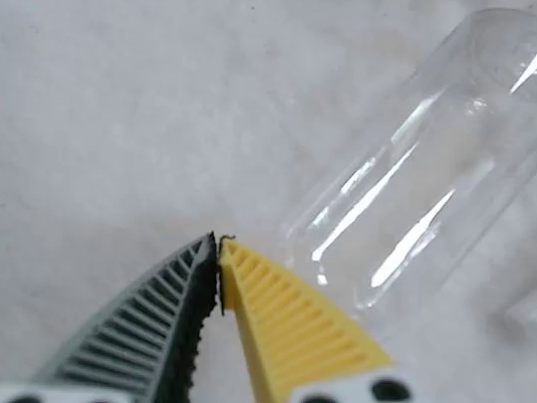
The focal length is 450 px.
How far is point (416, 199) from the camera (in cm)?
14.1
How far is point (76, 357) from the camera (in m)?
0.08
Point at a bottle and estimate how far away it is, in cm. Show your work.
Position in the image: (449, 149)
Opposite edges: (377, 106), (502, 210)
Span in the image = sqrt((502 - 377)**2 + (210 - 106)**2) = 163 px
Physical span ~ 4.9 cm
Depth = focal length * physical span / span in the image = 450 * 4.9 / 163 = 13.5 cm
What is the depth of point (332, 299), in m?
0.14
